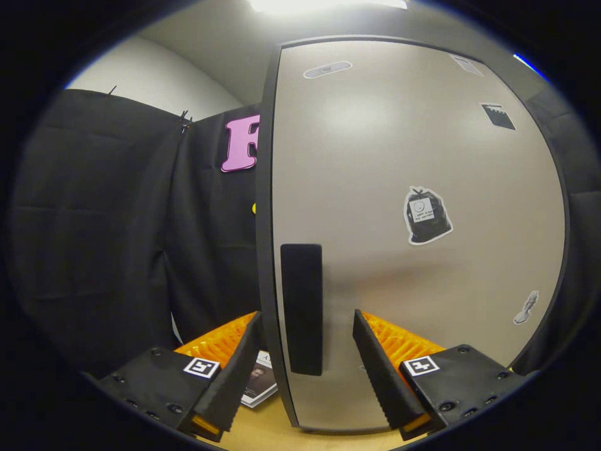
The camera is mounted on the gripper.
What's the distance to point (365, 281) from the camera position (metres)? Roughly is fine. 0.16
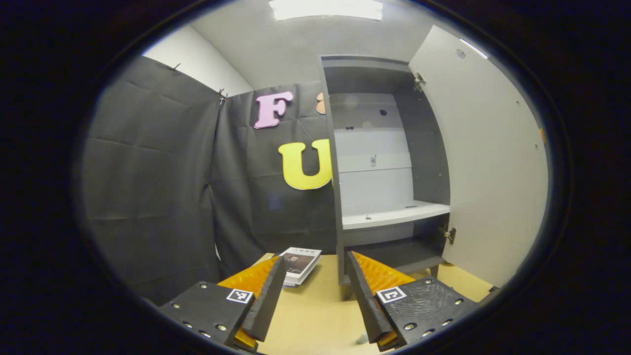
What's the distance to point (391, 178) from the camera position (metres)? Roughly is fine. 0.69
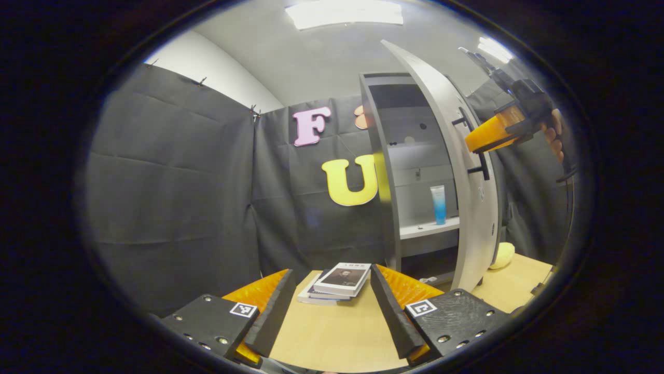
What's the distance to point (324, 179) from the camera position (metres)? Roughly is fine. 1.13
